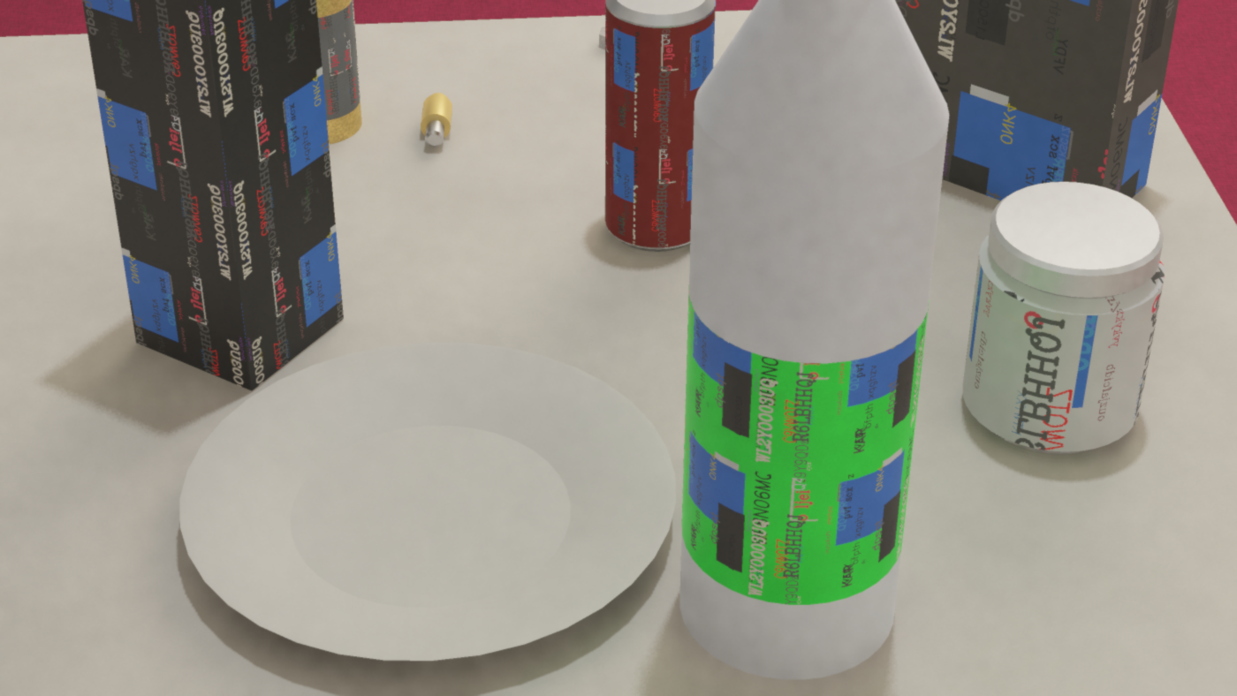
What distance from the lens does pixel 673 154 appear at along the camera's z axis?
1.053 m

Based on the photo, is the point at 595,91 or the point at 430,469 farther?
the point at 595,91

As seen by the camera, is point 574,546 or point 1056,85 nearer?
point 574,546

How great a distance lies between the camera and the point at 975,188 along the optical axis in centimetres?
113.7

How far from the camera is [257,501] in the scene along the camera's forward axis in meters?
0.916

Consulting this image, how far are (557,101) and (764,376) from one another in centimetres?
48.6

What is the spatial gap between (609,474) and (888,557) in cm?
15.0

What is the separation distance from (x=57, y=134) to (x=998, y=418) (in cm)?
55.0

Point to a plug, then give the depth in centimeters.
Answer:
[436,118], 117.2 centimeters

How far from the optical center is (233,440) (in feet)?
3.082

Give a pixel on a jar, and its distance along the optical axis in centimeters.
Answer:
(1063, 317), 91.0 centimeters

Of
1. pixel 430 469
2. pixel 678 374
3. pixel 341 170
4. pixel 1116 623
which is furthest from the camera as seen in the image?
pixel 341 170

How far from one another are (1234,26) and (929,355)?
72.11 inches

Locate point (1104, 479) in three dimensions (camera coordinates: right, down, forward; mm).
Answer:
(214, 58, 946)

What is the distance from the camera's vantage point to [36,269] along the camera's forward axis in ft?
3.525

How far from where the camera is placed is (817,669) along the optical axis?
843mm

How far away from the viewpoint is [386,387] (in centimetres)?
97.7

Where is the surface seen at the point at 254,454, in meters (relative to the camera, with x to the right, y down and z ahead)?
(-0.159, 0.046, 0.937)

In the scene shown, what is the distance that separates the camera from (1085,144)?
3.548 feet
